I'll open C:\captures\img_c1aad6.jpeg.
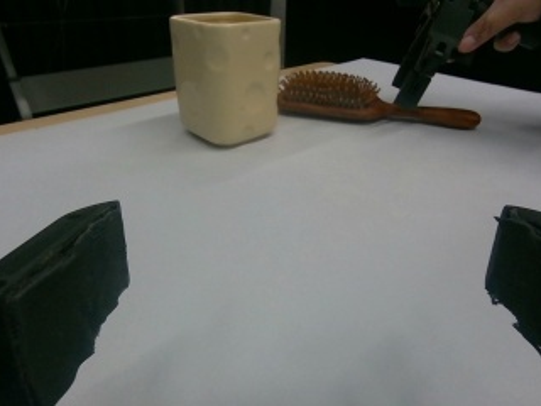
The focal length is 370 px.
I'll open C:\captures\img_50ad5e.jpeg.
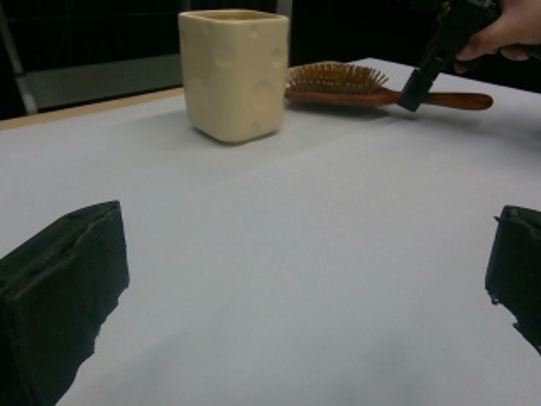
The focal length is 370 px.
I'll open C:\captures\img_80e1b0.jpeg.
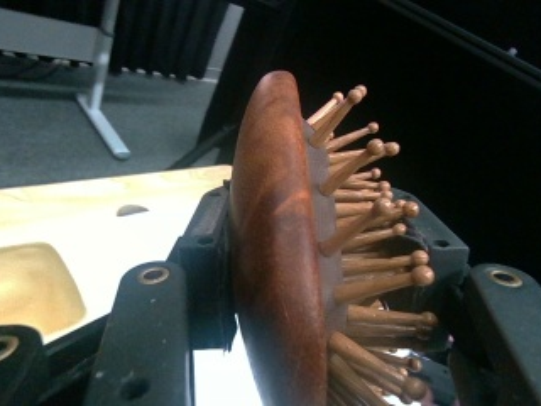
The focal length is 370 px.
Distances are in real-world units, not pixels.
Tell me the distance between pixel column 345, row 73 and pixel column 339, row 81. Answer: 3.7 cm or so.
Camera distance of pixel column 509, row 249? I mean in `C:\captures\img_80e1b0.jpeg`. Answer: Pixel column 509, row 249 sits about 99.7 cm away.
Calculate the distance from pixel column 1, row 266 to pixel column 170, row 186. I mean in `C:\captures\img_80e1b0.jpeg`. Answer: They're about 34.1 cm apart.
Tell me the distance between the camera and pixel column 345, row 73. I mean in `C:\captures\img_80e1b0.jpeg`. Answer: It's roughly 126.9 cm from the lens.
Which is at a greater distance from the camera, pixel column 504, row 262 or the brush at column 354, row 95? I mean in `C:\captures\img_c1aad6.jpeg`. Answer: The brush at column 354, row 95.
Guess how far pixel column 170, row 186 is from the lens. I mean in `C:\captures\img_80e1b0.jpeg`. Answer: Somewhere near 56.2 cm.
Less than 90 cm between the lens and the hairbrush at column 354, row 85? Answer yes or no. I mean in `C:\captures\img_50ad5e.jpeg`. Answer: Yes.
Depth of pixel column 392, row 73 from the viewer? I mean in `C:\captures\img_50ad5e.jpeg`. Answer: I'd say 63.3 cm.
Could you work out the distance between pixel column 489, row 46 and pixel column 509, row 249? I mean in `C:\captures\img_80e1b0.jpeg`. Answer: My estimate is 54.8 cm.
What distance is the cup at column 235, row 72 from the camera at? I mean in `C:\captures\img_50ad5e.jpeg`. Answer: Close to 31.5 cm.
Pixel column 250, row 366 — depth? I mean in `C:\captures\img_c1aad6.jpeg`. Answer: The camera is 16.0 cm from pixel column 250, row 366.
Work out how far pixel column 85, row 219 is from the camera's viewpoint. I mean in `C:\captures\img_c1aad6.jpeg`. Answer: Close to 7.7 cm.
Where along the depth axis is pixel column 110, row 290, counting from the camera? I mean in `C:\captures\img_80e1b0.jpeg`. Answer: The depth is 36.1 cm.
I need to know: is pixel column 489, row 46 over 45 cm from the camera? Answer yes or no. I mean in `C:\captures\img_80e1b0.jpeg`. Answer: Yes.
